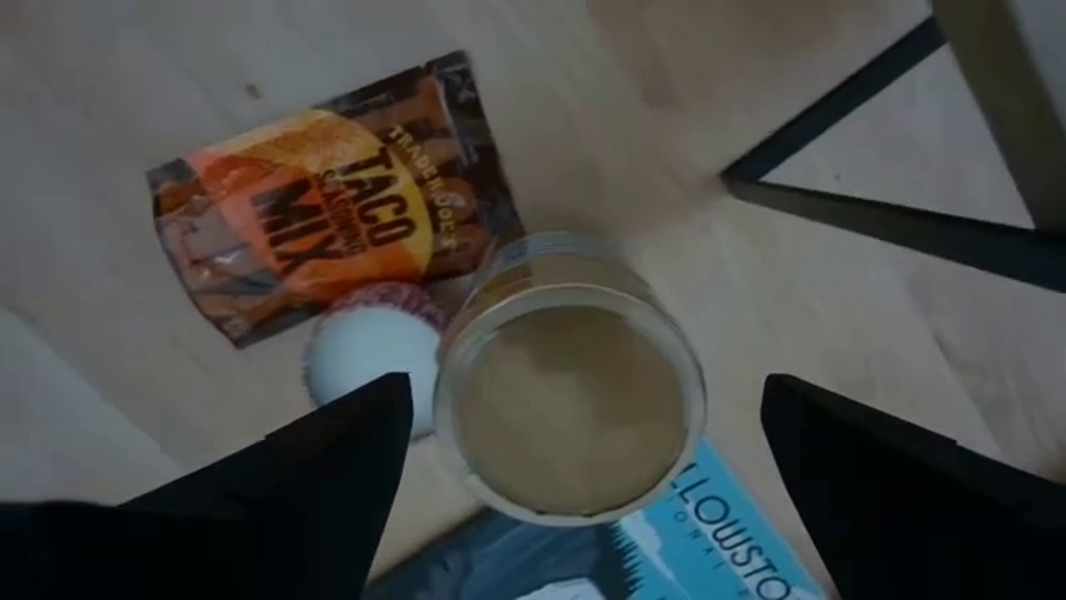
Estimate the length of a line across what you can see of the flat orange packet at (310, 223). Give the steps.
Real size ≈ 12.6 cm
Edges: (177, 275), (496, 152)
Size in pixels = √((496 − 177)² + (275 − 152)²) = 342 px
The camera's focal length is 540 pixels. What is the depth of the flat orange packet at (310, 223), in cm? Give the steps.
Depth = focal length × real size ÷ size in pixels = 540 × 12.6 ÷ 342 = 19.9 cm
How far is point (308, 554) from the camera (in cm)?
6.8
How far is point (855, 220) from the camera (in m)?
0.12
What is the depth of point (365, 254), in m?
0.21
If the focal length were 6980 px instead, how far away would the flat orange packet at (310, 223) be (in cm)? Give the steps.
Depth = focal length × real size ÷ size in pixels = 6980 × 12.6 ÷ 342 = 257.2 cm
